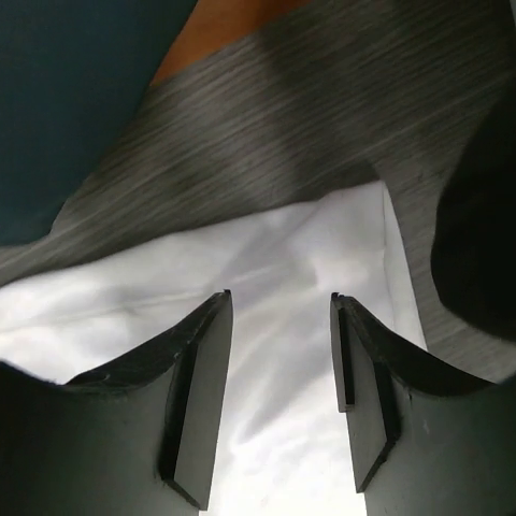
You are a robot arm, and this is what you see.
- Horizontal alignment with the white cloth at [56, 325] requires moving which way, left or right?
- left
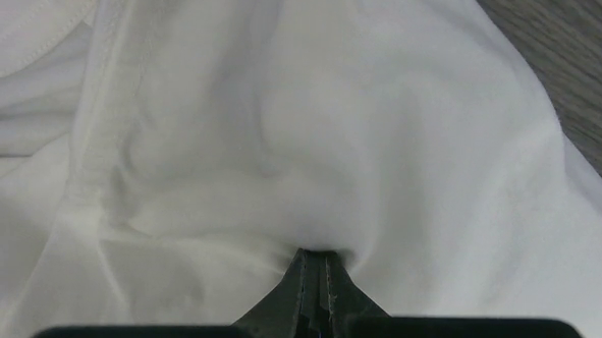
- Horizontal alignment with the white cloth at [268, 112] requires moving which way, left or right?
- left
